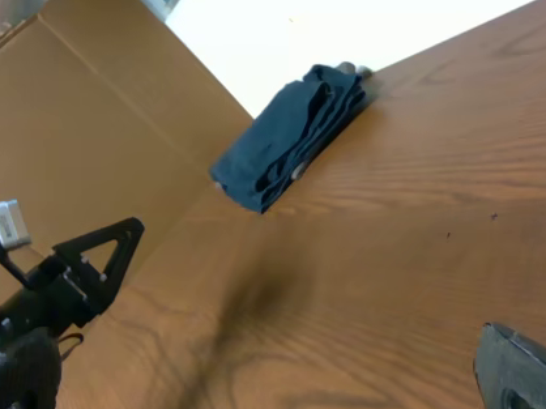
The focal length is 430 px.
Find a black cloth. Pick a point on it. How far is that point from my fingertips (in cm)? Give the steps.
Where the fingertips would meet: pixel (263, 360), depth ≈ 9.5 cm
Black cloth: pixel (312, 109), depth ≈ 68.6 cm
Forward = object depth - fingertip depth = 68.6 - 9.5 = 59.1 cm
Right of the fingertips ≈ 7.9 cm
Down from the fingertips ≈ -18.9 cm
Total distance = √(forward² + right² + down²) = √(59.1² + 7.9² + (-18.9)²) = 62.5 cm
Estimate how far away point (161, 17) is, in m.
1.037
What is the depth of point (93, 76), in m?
0.965
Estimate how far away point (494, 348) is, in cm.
8.7
